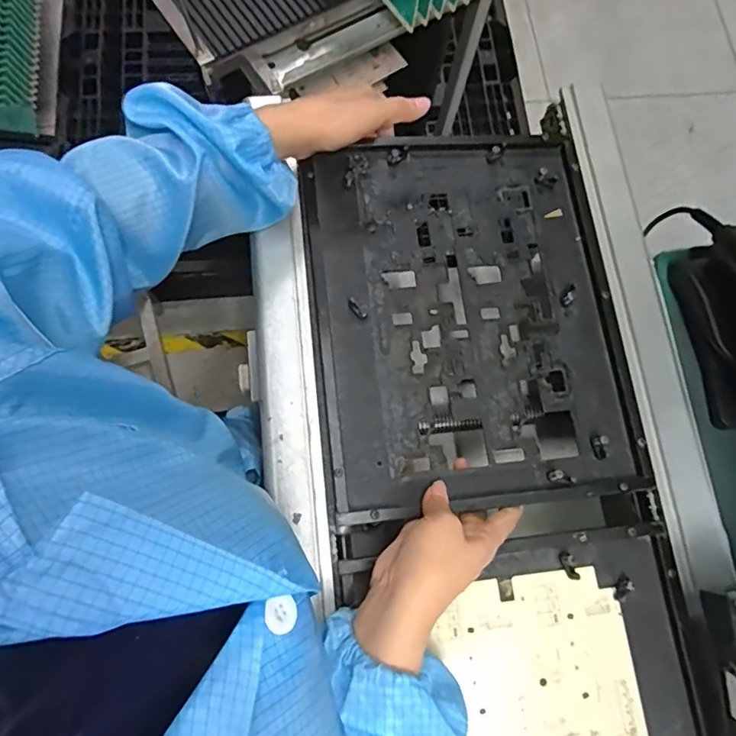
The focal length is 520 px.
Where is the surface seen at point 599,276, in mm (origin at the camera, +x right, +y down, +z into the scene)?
(214, -84, 480)

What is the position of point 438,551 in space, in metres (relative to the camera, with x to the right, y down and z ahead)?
(0.047, 0.122, 0.345)

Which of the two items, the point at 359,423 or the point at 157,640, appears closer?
the point at 157,640

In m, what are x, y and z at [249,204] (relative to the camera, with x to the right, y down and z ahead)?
(-0.102, -0.140, 0.444)

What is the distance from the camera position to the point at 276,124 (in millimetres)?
415

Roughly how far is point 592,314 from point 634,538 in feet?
0.641

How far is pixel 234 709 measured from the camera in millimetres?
208

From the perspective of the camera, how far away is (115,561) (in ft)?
0.647

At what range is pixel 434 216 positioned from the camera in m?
0.491

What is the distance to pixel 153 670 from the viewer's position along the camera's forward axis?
20.5 cm

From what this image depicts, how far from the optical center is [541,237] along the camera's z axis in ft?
1.614

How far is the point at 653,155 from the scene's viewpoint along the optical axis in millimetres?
1310

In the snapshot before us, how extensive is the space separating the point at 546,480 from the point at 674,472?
12.7 cm

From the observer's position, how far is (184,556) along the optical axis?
214 mm

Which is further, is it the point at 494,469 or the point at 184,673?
the point at 494,469

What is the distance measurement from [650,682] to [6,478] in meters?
0.464

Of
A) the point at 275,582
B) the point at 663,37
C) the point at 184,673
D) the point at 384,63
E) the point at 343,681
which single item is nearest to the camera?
the point at 184,673

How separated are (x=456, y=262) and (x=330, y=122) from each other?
16.3 centimetres

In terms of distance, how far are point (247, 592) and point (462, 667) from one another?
0.821 feet

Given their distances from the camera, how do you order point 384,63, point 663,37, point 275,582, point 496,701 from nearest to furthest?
1. point 275,582
2. point 496,701
3. point 384,63
4. point 663,37

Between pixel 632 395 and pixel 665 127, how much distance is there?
3.859ft

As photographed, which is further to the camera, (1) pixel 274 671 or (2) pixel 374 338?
(2) pixel 374 338

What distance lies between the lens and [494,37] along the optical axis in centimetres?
121.2
